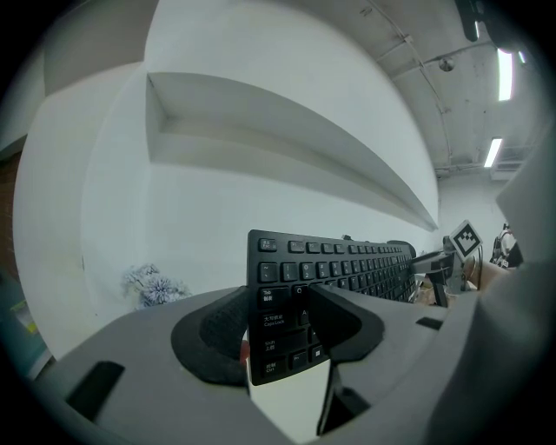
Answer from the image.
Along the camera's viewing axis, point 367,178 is 56.4 centimeters out.
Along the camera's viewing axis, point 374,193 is 61.8 centimeters out.
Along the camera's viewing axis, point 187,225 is 23.8 centimeters out.
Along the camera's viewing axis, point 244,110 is 26.7 centimeters out.
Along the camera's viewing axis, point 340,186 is 48.6 centimeters out.
